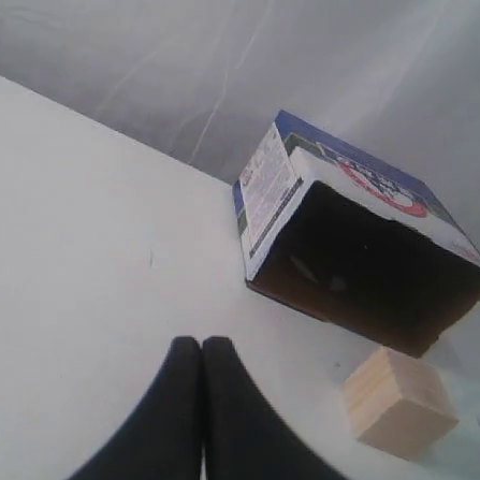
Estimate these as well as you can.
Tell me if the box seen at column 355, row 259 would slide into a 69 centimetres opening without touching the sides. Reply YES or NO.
YES
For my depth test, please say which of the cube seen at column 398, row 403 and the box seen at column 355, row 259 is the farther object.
The box
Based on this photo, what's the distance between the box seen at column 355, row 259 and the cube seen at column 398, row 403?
17.9 centimetres
